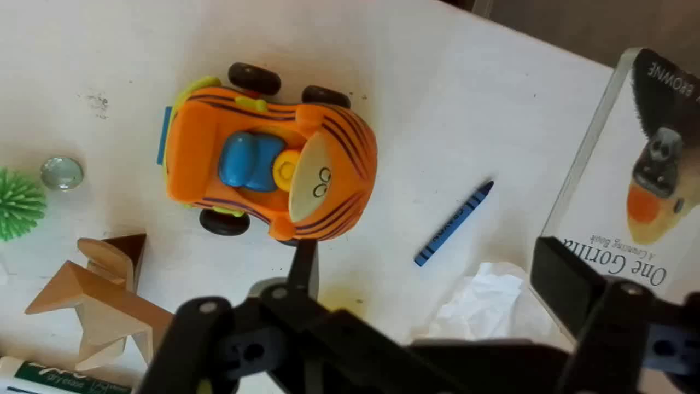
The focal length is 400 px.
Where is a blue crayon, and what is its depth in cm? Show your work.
Pixel: (454, 224)
Endpoints: (416, 264), (492, 180)
Size in pixels = sqrt((492 - 416)**2 + (264 - 180)**2) = 113 px
Real size ~ 8.5 cm
Distance = focal length * real size / size in pixels = 400 * 8.5 / 113 = 30.1 cm
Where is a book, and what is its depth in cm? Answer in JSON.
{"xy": [606, 180], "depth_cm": 33.3}
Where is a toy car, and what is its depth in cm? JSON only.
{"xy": [350, 155], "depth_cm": 20.9}
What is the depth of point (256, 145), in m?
0.20
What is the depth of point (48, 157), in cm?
22.0
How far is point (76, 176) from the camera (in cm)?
22.5
